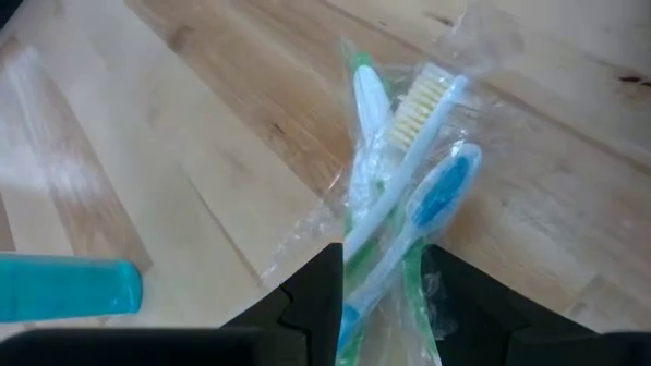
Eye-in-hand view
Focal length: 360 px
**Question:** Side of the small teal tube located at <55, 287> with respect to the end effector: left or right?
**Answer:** left

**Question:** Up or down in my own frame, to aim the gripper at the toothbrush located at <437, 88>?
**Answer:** up

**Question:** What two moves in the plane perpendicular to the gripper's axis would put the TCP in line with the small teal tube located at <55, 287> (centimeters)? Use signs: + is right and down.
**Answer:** [-13.6, 3.3]

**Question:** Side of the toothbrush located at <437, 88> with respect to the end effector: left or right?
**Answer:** right

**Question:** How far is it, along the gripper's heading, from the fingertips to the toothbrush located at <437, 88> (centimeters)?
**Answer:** 3.5

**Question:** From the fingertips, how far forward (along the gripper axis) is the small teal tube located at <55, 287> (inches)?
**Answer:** 1.2

